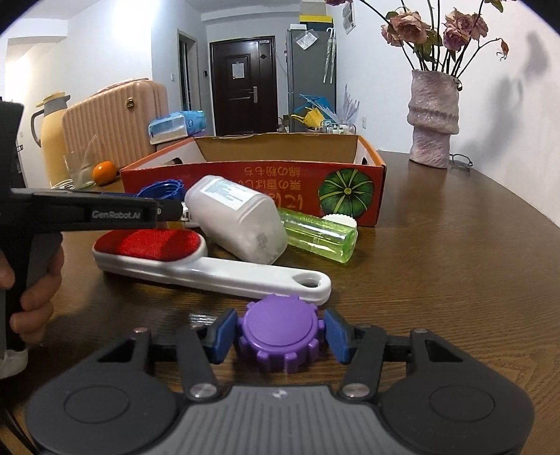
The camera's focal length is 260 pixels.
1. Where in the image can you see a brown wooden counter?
(455, 263)
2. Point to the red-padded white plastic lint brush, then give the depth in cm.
(210, 266), 18.9cm
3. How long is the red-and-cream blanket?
I can't spot any red-and-cream blanket.
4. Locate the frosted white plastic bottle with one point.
(238, 219)
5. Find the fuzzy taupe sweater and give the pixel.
This photo doesn't show any fuzzy taupe sweater.
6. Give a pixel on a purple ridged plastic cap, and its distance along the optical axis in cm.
(280, 336), 12.3cm
